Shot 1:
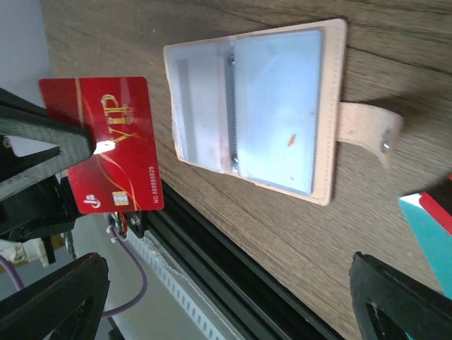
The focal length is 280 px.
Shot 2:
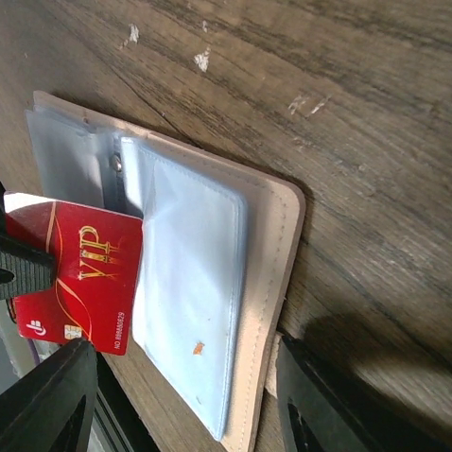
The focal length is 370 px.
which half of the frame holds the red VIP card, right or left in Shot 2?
left
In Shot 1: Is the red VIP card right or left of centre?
left
